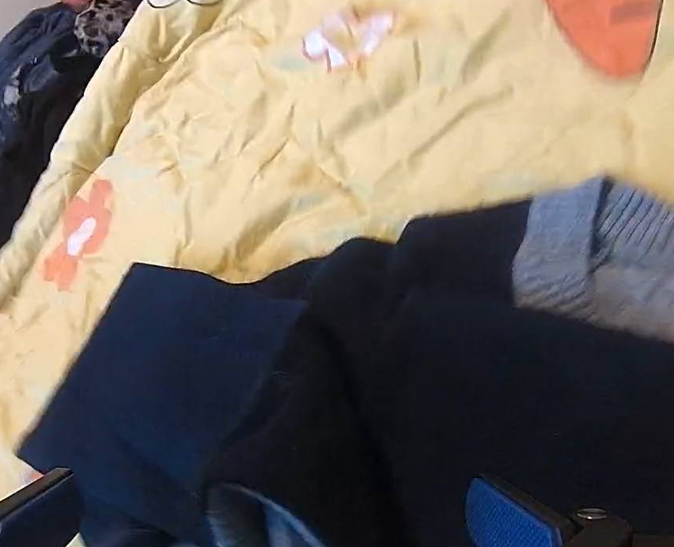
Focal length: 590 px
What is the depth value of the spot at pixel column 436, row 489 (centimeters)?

approximately 17.1 centimetres

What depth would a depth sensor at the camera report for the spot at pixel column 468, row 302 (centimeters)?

approximately 20.1 centimetres

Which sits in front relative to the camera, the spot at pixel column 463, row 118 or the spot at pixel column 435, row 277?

the spot at pixel column 435, row 277

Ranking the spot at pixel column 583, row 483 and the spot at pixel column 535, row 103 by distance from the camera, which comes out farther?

the spot at pixel column 535, row 103

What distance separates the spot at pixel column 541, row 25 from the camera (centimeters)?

approximately 26.7 centimetres

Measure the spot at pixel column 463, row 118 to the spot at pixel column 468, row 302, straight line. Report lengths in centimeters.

approximately 10.9 centimetres

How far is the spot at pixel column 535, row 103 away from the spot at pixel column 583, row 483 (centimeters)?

approximately 17.0 centimetres

